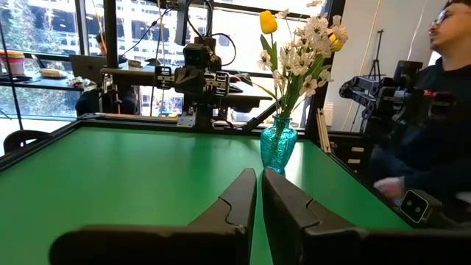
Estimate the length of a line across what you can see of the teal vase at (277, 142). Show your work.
Physical span ≈ 7.6 cm
Edge pixels: (261, 137), (292, 148)
Span in pixels = √((292 - 261)² + (148 - 137)²) = 33 px
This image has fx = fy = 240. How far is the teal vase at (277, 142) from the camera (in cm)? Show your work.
Depth = focal length × physical span / span in pixels = 240 × 7.6 / 33 = 55.3 cm
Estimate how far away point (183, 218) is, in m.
0.38
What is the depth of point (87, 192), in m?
0.41
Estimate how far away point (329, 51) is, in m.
0.45
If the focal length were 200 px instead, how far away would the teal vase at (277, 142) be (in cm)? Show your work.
Depth = focal length × physical span / span in pixels = 200 × 7.6 / 33 = 46.1 cm
